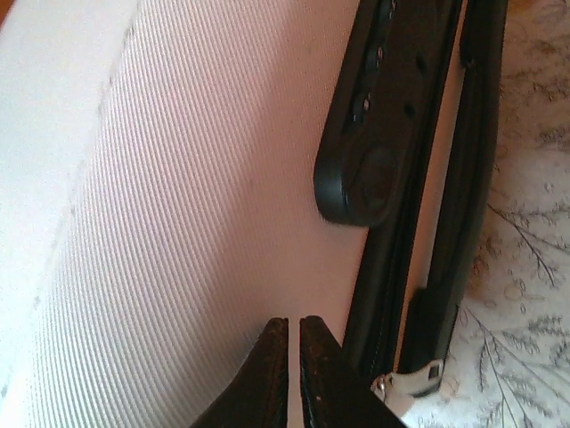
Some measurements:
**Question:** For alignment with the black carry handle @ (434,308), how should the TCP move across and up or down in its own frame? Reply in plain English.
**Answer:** Aligning the claw with the black carry handle @ (434,308) in the tool frame takes 6.7 cm right and 3.9 cm down.

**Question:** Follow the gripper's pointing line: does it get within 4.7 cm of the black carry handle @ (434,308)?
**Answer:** no

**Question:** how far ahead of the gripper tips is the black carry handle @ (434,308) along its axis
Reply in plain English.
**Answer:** Depth-wise, along the approach, the black carry handle @ (434,308) lies in front of the fingers by 5.4 cm.

